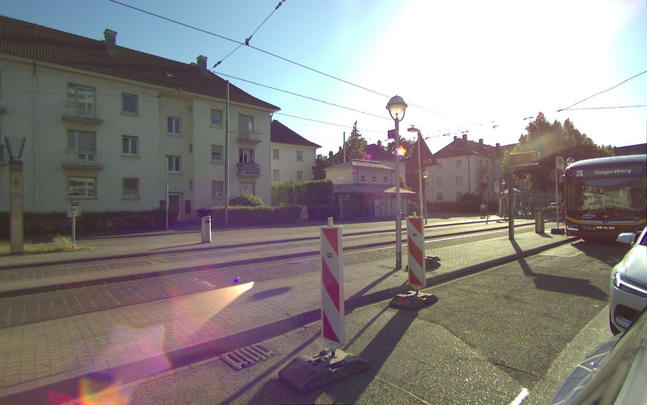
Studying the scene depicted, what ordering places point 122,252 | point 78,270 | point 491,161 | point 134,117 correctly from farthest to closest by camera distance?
point 491,161, point 134,117, point 122,252, point 78,270

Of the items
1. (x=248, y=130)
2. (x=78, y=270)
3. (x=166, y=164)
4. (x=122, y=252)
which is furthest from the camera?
(x=248, y=130)

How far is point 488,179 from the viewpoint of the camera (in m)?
63.4

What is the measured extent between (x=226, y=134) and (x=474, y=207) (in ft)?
140

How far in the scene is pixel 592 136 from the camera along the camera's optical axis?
63165mm

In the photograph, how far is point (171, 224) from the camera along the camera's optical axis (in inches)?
853

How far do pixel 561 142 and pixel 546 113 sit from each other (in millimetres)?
5246

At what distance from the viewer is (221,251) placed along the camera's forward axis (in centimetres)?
1162

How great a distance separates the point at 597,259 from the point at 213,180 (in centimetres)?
2506

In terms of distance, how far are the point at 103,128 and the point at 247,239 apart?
15409 millimetres

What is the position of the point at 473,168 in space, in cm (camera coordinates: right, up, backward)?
(2802, 518, -6053)

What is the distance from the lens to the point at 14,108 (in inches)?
774

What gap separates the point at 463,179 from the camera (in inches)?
2445

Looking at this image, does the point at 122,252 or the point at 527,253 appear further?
the point at 122,252

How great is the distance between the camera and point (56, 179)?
20884mm

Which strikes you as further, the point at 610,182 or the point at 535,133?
the point at 535,133

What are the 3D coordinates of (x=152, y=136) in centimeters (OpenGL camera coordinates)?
(-1226, 438, -2460)

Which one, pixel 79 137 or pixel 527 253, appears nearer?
pixel 527 253

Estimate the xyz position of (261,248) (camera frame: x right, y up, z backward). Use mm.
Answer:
(-2084, -1744, -12043)

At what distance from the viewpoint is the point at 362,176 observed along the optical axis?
139 ft

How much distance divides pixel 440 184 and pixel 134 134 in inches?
2191

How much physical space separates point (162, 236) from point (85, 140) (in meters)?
10.5

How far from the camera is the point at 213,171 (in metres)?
27.6
